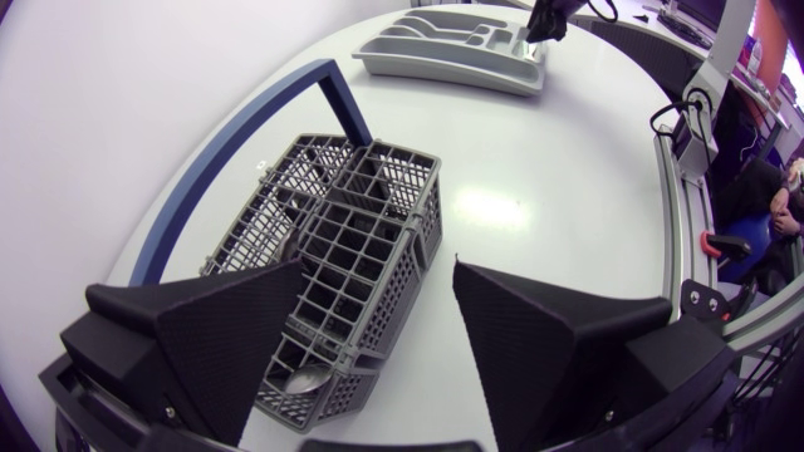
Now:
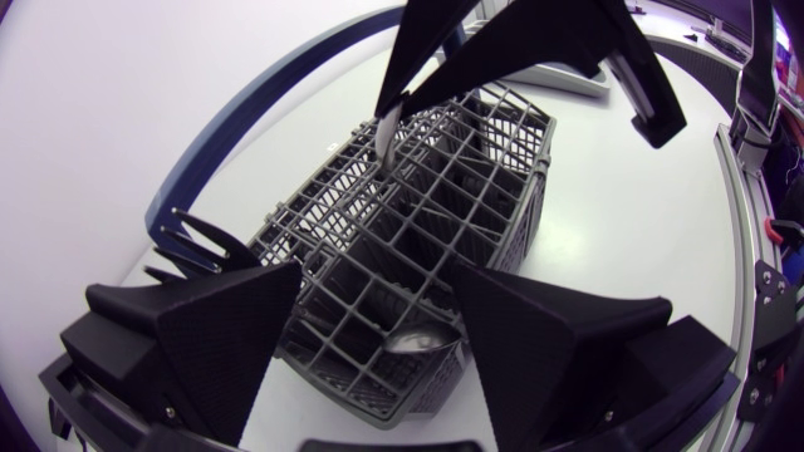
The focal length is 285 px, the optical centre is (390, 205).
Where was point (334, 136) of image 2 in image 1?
[263, 152]
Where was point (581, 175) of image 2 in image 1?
[500, 191]
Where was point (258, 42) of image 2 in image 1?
[183, 54]
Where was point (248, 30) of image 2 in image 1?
[173, 44]
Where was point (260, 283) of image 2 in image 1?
on the gripper
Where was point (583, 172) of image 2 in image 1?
[503, 187]
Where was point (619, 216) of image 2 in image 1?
[537, 234]
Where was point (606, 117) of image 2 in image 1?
[536, 118]
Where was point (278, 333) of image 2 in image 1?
on the gripper
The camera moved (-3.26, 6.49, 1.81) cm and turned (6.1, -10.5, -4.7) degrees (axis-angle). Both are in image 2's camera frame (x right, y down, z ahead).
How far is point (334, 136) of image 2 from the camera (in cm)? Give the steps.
Match in image 1: (263, 152)
Lens distortion: too large to triangulate
Depth by eye ≈ 49.0 cm
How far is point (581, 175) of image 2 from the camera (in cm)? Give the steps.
Match in image 1: (500, 191)
Lens distortion: too large to triangulate
Depth by eye ≈ 27.9 cm
